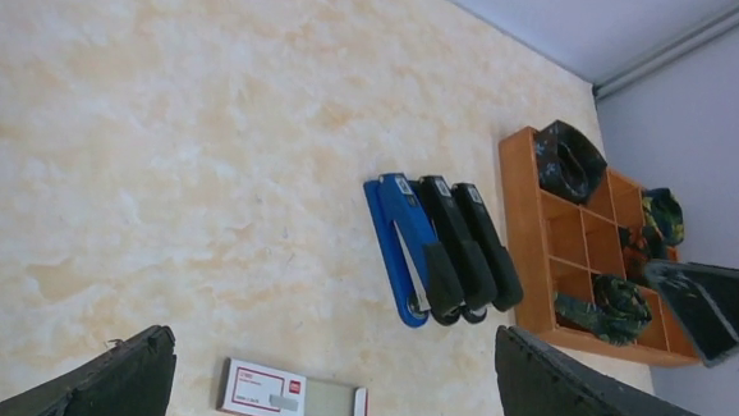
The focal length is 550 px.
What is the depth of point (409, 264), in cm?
53.6
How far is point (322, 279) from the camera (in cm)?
49.8
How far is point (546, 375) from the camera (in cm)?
11.4
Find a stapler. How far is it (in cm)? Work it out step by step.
Position in the image: (427, 293)
Edges: (392, 174), (436, 319)
Span in pixels = √((436 − 392)² + (319 − 174)²) = 152 px
Physical span ≈ 14.5 cm
Depth = focal length × physical span ÷ span in pixels = 550 × 14.5 ÷ 152 = 52.5 cm
